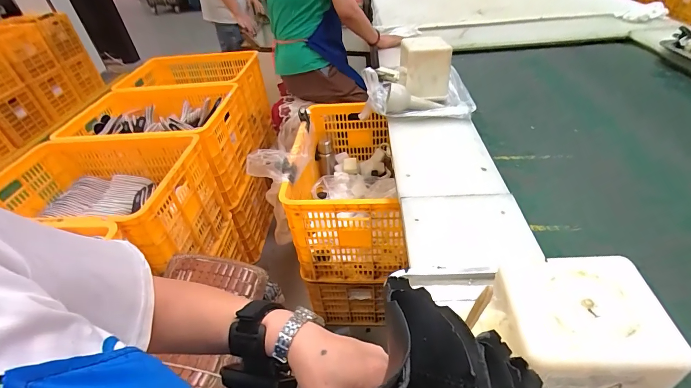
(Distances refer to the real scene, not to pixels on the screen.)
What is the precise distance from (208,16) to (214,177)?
1363mm

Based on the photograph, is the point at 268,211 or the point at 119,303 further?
the point at 268,211

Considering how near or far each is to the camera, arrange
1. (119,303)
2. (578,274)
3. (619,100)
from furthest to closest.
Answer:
(619,100) > (578,274) > (119,303)

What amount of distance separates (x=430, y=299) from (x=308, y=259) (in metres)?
0.915

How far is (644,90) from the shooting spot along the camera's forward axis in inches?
45.45

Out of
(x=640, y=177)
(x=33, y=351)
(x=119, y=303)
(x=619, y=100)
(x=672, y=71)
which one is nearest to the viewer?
(x=33, y=351)

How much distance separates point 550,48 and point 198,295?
1737 millimetres

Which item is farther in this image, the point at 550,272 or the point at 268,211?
the point at 268,211

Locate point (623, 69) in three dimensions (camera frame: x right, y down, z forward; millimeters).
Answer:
(1038, -465, 1277)

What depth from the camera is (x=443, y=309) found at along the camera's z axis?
0.244 m

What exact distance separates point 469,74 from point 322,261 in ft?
3.267

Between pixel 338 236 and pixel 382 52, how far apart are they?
0.929m

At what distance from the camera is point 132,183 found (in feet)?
4.106

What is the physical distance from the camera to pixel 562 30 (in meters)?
1.602

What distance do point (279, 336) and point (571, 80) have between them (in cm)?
141.7

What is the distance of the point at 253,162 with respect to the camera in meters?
1.108

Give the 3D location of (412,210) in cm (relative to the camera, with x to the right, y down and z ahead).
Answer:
(14.9, 3.7, 76.4)

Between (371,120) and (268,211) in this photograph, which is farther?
(268,211)

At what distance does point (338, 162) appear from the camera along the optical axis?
149.4 cm

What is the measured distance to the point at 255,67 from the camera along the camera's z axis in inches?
63.82

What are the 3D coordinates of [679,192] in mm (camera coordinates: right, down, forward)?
(765, -4, 783)

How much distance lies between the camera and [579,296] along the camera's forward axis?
0.377 metres

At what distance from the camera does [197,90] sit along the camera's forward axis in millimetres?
1445
